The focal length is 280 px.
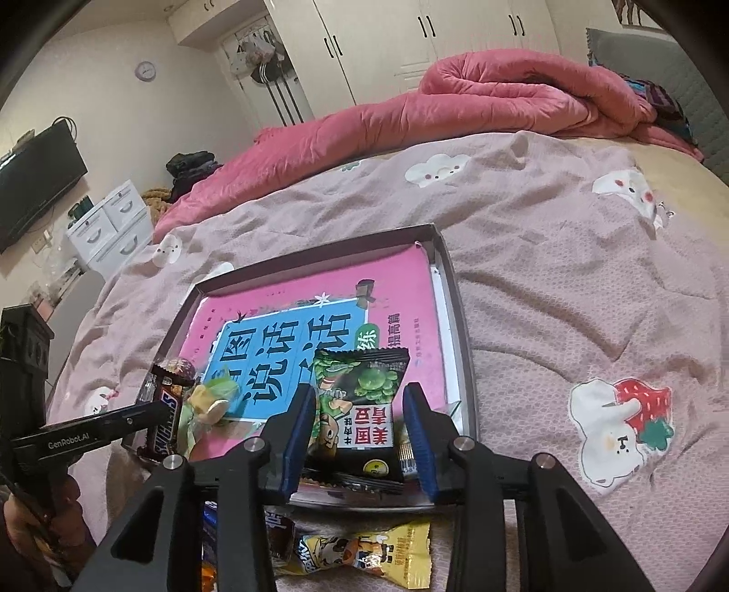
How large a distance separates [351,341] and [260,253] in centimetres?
23.4

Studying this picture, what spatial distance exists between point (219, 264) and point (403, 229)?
0.960 feet

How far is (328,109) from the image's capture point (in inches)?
78.73

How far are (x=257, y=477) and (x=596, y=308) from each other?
9.00 inches

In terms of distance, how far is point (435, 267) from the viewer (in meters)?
0.237

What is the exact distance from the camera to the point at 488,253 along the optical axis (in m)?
0.221

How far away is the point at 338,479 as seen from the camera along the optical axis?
4.50 inches

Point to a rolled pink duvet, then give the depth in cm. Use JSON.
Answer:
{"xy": [501, 105], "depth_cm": 44.7}

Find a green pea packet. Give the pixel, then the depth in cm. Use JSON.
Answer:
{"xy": [362, 401], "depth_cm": 12.7}

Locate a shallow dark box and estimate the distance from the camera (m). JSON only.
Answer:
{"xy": [460, 319], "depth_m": 0.171}

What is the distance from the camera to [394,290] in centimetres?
24.1

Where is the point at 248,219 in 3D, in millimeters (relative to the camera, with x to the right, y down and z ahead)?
(-199, -175, 444)

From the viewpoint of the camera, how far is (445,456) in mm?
76

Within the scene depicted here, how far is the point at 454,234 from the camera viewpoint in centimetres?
26.3

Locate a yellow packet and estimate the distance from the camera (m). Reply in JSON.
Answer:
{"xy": [374, 556], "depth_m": 0.098}

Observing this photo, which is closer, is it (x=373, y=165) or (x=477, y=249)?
(x=477, y=249)

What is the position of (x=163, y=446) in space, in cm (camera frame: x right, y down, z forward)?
(-16.3, 10.6, 17.0)

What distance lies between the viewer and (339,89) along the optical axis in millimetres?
1830

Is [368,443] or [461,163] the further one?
[461,163]

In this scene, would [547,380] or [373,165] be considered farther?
[373,165]

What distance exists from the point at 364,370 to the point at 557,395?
0.124 m
